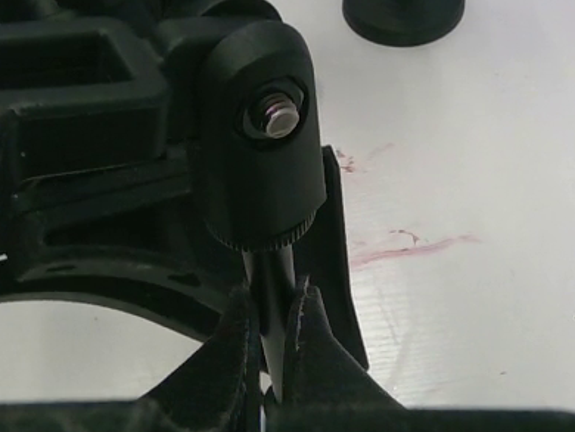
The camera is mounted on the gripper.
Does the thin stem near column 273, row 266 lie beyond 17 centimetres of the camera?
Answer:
nope
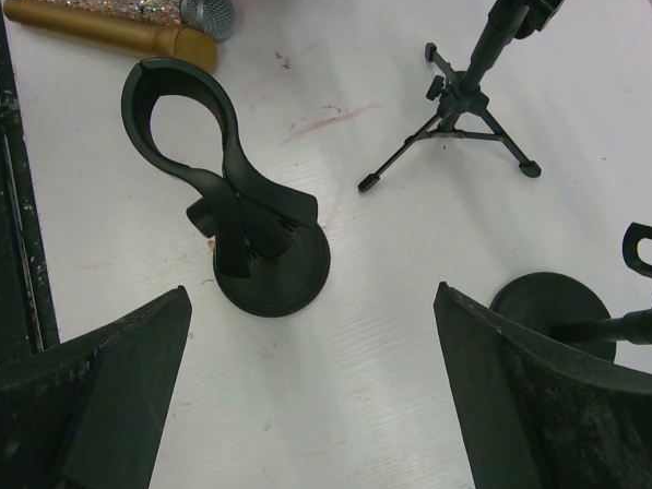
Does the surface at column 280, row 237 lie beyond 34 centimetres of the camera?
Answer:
nope
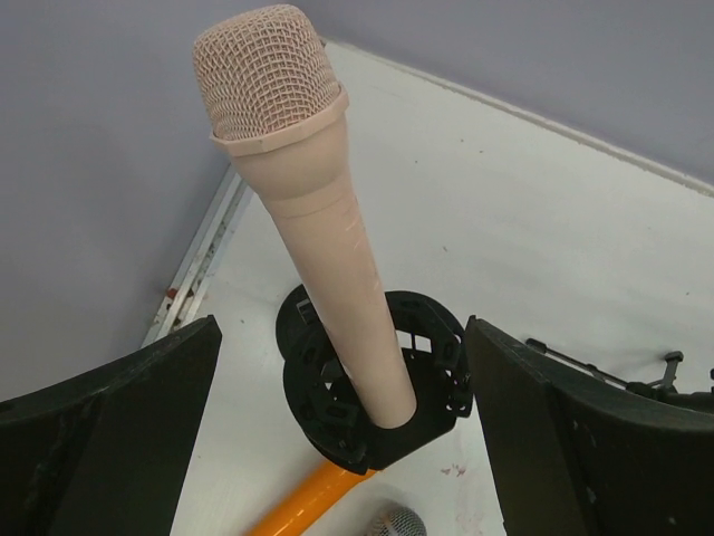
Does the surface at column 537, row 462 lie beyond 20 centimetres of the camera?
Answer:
nope
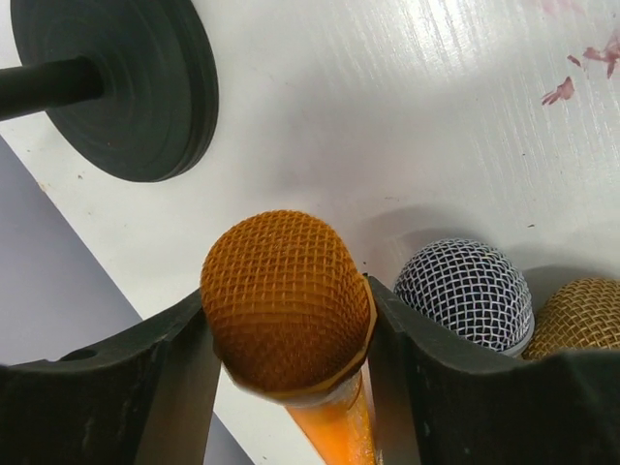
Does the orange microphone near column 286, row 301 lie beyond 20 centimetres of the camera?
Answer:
nope
